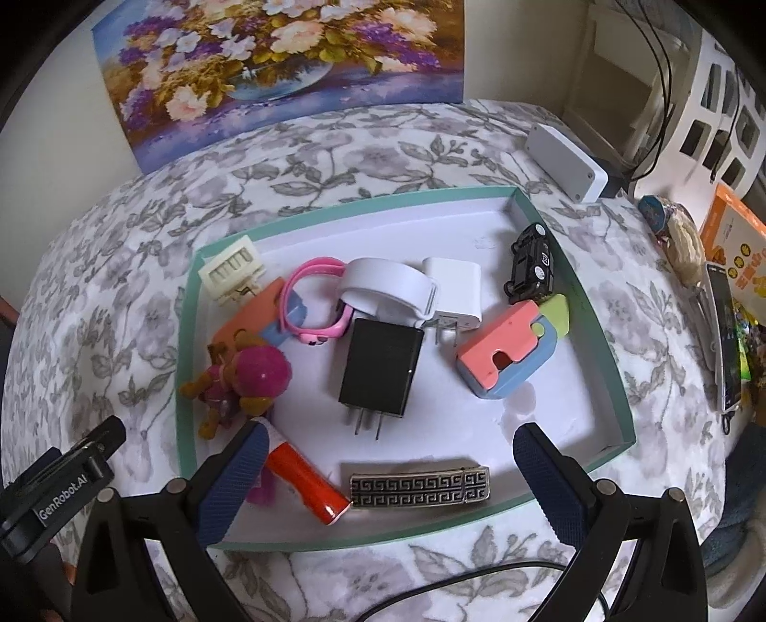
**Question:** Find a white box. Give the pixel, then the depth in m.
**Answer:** [568, 161], 0.238 meters

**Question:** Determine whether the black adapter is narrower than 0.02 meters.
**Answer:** Nope

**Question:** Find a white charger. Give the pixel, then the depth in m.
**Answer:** [453, 292], 0.179 meters

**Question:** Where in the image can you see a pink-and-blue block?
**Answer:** [508, 349]

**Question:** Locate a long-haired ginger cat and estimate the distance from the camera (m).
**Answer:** I can't spot any long-haired ginger cat.

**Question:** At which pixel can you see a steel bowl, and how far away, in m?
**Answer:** I can't find the steel bowl in this picture.

